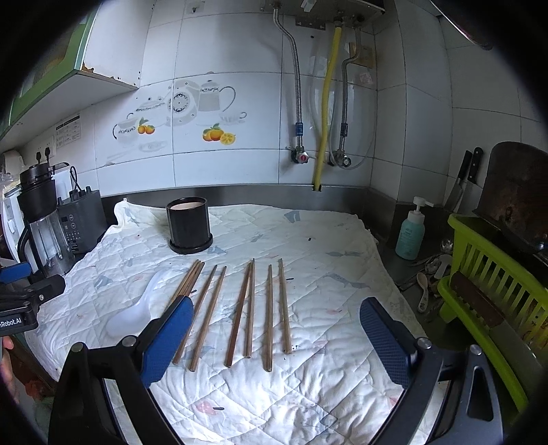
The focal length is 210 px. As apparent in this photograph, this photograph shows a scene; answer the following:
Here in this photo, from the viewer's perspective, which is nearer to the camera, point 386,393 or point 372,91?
point 386,393

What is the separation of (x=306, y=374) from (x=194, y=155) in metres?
0.628

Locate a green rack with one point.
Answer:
(497, 308)

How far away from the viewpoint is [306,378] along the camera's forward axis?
0.214 meters

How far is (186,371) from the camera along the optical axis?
211 millimetres

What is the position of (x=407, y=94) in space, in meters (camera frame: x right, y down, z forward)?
(0.374, -0.402, 0.403)

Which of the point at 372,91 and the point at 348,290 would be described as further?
the point at 372,91

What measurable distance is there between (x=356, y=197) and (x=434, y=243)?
32.6 centimetres

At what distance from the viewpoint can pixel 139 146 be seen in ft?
1.749

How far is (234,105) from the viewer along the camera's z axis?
53.1 cm

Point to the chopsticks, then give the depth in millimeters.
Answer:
(250,308), 320 millimeters

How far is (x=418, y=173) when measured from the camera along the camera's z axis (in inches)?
20.18

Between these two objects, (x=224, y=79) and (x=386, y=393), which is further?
(x=224, y=79)

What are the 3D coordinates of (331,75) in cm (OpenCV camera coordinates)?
(15.5, -44.7, 44.1)

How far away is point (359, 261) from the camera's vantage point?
0.456 meters

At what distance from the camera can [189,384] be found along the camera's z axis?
0.643 ft

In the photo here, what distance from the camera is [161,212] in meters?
0.604

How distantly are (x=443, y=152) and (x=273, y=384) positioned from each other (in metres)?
0.773

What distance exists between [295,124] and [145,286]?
592 mm
